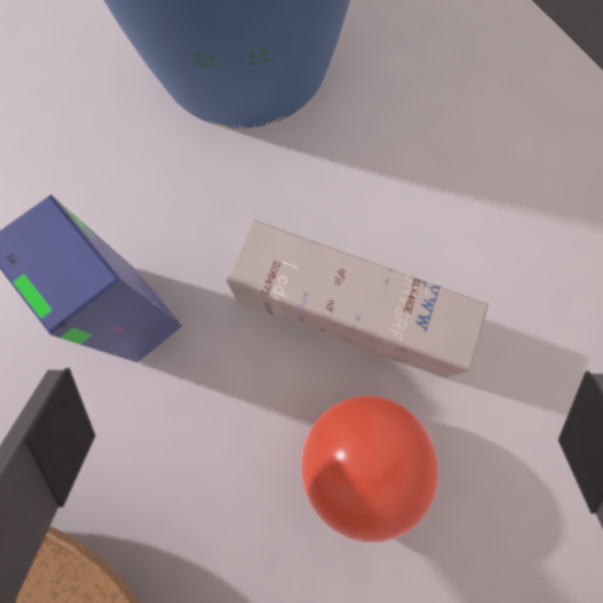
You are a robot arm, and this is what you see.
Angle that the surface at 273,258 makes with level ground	0 deg
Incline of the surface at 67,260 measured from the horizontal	0 deg
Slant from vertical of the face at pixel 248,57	5 deg
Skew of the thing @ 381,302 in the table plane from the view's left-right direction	21 deg
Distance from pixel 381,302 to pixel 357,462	5 cm
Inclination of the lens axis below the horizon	78 deg
